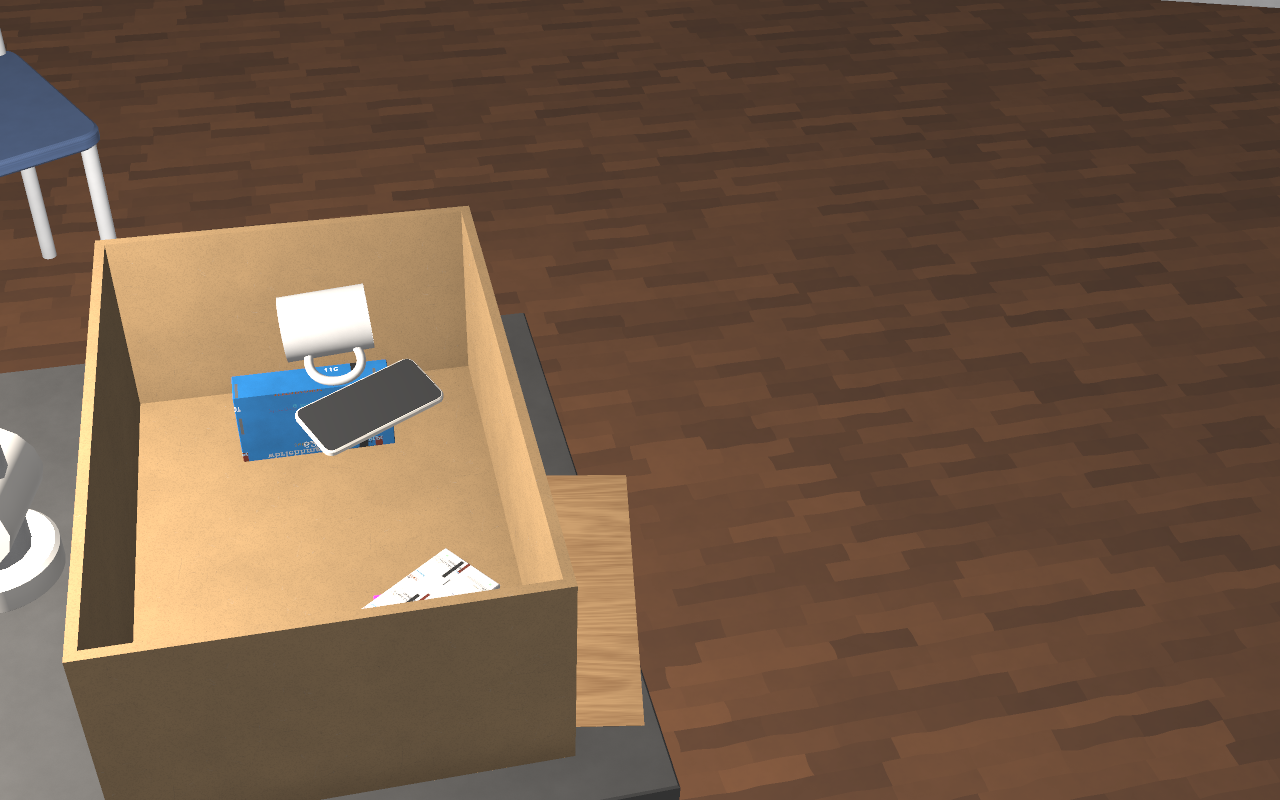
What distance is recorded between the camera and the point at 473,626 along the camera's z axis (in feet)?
3.976

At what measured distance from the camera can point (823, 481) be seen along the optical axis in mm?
2653

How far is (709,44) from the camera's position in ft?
13.200

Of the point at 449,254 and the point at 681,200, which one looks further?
the point at 681,200

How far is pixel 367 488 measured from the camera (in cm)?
161.3

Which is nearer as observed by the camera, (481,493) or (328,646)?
(328,646)

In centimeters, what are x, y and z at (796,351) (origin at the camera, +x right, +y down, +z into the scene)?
(31.1, -9.6, 295.3)

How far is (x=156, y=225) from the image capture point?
3.226 meters

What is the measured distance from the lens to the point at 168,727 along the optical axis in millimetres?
1201

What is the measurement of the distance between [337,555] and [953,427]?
1546mm

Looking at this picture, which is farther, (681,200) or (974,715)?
(681,200)

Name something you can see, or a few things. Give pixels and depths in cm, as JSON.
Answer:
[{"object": "mug", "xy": [326, 328], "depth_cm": 158.3}]

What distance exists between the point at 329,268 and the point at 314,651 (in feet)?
1.946

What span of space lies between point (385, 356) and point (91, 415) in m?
0.448

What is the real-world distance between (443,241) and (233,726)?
64.6 cm

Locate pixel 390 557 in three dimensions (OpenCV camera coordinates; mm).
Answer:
(-257, 163, 1533)

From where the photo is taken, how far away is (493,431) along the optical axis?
160.1 centimetres

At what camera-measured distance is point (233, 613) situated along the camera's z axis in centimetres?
146.5
